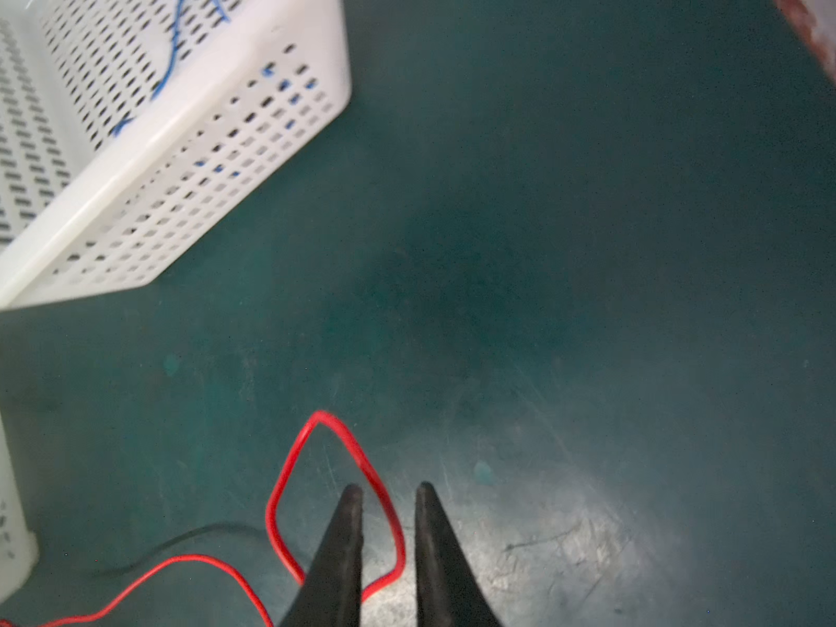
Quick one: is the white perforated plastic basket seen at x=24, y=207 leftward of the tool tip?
Yes.

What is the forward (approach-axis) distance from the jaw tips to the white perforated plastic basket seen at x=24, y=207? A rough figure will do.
6 inches along the approach axis.

